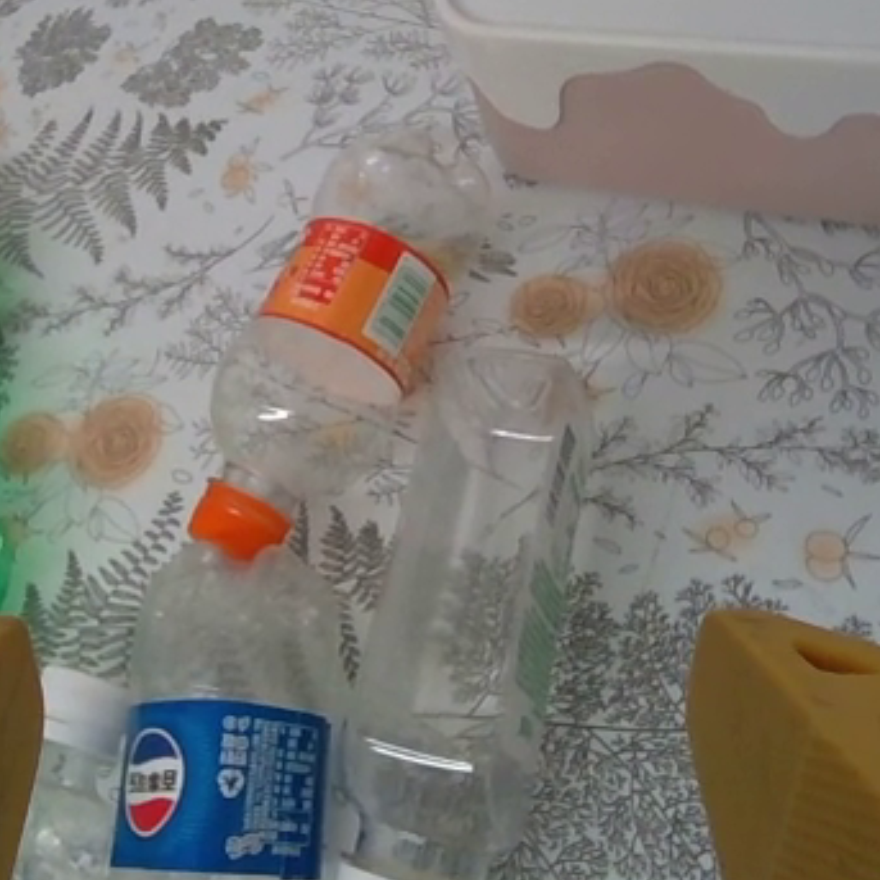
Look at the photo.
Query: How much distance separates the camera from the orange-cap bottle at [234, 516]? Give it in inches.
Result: 12.3 inches.
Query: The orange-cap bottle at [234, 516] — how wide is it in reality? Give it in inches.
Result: 0.7 inches.
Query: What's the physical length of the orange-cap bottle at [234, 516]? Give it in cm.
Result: 2.8 centimeters.
